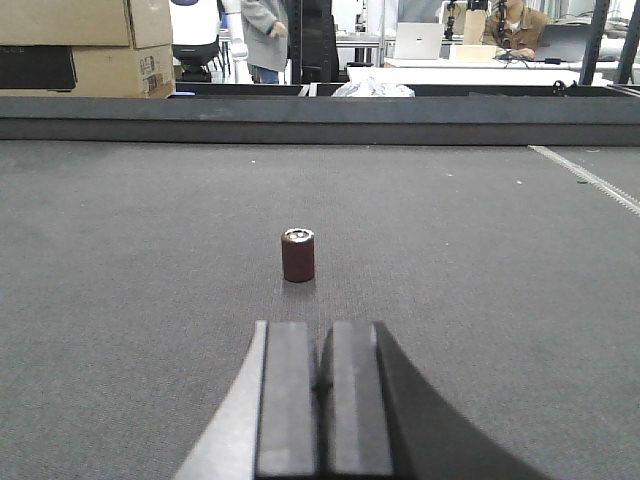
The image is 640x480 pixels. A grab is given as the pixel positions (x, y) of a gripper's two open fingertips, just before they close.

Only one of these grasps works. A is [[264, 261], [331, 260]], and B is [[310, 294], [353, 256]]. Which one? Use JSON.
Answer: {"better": "A", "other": "misses"}

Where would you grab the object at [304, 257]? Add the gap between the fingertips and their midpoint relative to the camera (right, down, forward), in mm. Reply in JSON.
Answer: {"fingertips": [[270, 266], [325, 265]], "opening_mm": 50, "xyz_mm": [-19, 37, 447]}

